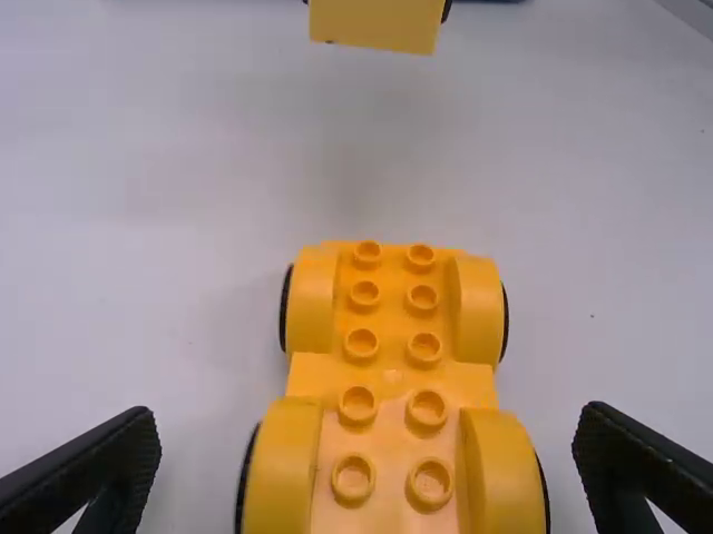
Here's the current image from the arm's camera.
**What depth does the camera see the point at column 189, row 366 at?**
About 5 inches from the camera.

**Depth of the point at column 436, row 454 from the viewer?**
I'd say 4 inches.

**Calculate the distance from the point at column 533, row 455 to the point at column 110, row 506.**
Straight line: 3 inches.

**Does the point at column 216, row 443 fall at a range of less than 3 inches from the camera?**
Nope

